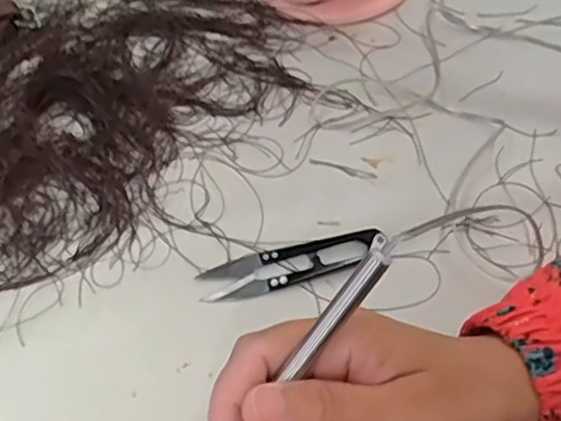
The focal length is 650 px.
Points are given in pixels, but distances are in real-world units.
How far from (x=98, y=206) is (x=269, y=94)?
13.1 cm

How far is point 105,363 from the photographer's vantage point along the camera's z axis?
0.319m

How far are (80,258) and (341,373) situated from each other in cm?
17.1

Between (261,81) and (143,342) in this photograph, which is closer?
(143,342)

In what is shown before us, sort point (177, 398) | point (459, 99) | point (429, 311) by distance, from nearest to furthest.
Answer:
1. point (177, 398)
2. point (429, 311)
3. point (459, 99)

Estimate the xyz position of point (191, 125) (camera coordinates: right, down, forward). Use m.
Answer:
(-0.055, -0.052, 0.406)

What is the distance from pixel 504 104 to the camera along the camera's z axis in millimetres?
421

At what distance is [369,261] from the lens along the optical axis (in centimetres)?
22.6

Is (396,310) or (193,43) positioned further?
(193,43)

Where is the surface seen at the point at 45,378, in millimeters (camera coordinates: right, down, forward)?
(-115, 82, 313)

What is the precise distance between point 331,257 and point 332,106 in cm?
11.2

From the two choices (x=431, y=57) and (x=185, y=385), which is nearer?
(x=185, y=385)

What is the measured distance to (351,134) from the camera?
0.409m

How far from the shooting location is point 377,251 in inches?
8.87

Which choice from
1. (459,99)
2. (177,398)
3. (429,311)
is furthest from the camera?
(459,99)

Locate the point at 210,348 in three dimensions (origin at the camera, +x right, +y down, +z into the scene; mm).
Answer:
(-36, 71, 327)

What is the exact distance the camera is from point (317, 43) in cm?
43.6

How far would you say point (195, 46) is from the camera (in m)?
0.431

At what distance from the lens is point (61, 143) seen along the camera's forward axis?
38.3cm

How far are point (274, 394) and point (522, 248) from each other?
0.664 feet

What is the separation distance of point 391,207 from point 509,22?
0.186 metres

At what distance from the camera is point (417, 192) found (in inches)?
15.11

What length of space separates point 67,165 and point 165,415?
15.7 cm
